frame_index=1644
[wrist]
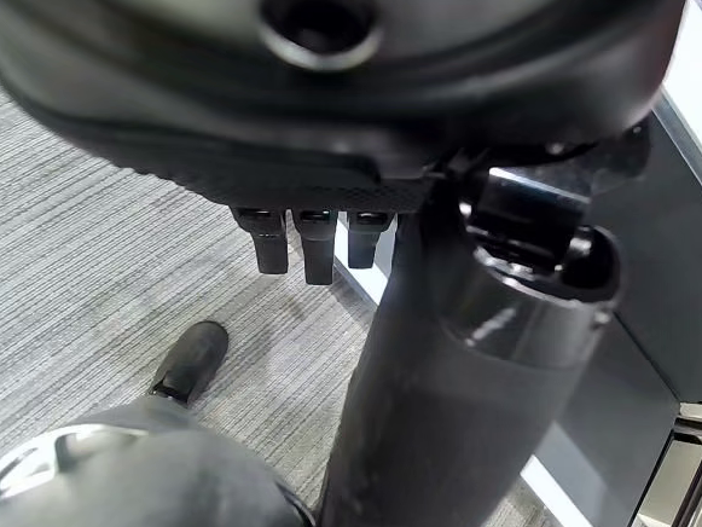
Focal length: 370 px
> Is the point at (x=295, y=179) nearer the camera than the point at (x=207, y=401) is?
yes
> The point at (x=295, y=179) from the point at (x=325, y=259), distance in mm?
116
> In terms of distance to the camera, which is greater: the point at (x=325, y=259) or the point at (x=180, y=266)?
point at (x=180, y=266)
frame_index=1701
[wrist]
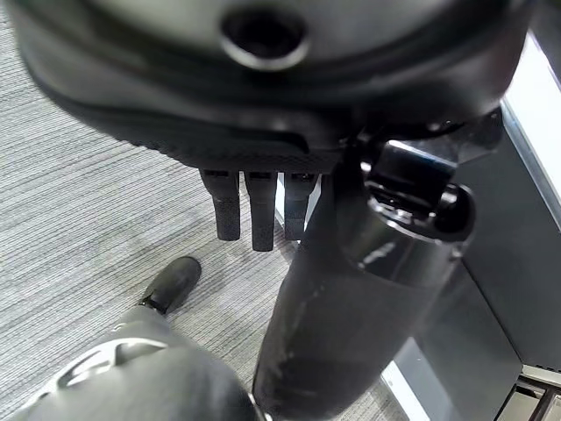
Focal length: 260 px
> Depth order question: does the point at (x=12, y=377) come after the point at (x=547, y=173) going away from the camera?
yes
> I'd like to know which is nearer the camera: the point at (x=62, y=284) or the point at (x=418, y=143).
point at (x=418, y=143)
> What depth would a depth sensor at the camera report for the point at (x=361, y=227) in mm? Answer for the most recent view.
65
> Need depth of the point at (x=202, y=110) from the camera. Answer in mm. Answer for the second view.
56
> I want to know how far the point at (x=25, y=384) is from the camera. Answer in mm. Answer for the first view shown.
499
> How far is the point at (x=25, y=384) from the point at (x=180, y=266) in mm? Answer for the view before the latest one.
254
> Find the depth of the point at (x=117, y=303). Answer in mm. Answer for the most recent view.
536
